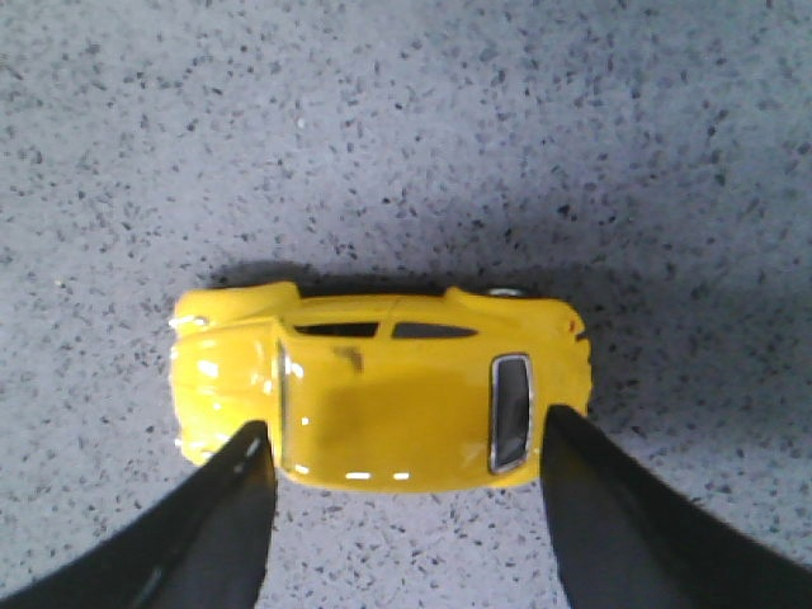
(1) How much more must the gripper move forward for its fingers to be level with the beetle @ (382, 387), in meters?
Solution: 0.019 meters
